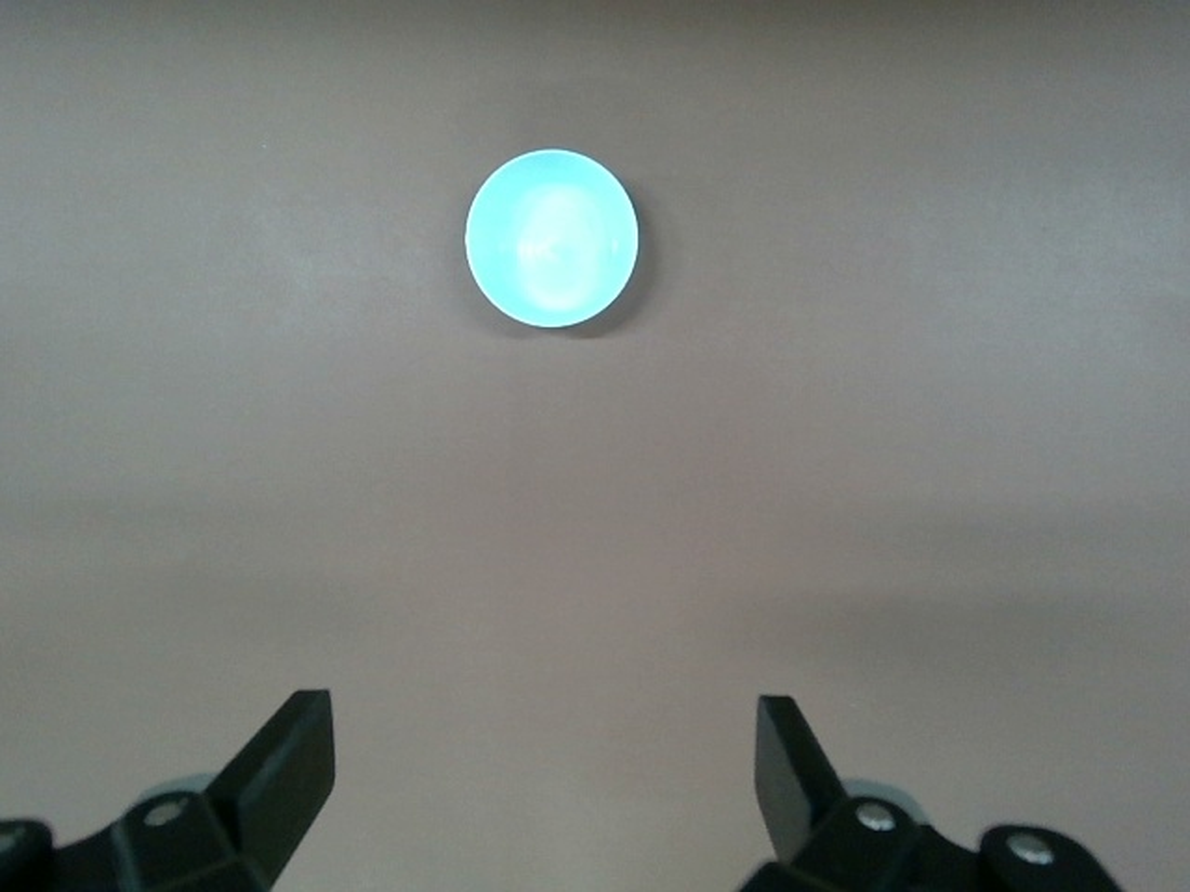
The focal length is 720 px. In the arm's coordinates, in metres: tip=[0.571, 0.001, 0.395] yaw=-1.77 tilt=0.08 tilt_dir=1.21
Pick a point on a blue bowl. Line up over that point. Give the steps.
Blue bowl: pixel (551, 222)
Spot straight below the gripper: (621, 474)
Gap right in the picture ≈ -0.048 m
Gap up in the picture ≈ 0.187 m
Picture right, in the arm's axes = (cos(yaw), sin(yaw)) = (cos(-1.77), sin(-1.77)) = (-0.198, -0.980)
Picture up, in the arm's axes = (-sin(yaw), cos(yaw)) = (0.980, -0.198)
Move = gap right · picture right + gap up · picture up = -0.048 · (-0.198, -0.980) + 0.187 · (0.980, -0.198) = (0.193, 0.010) m
New position = tip + move = (0.571, 0.001) + (0.193, 0.010) = (0.764, 0.011) m
Distance to move = √(0.193² + 0.010²) = 0.193 m
Already lined up (within 0.02 m)? 0.193 ≥ 0.02, so no
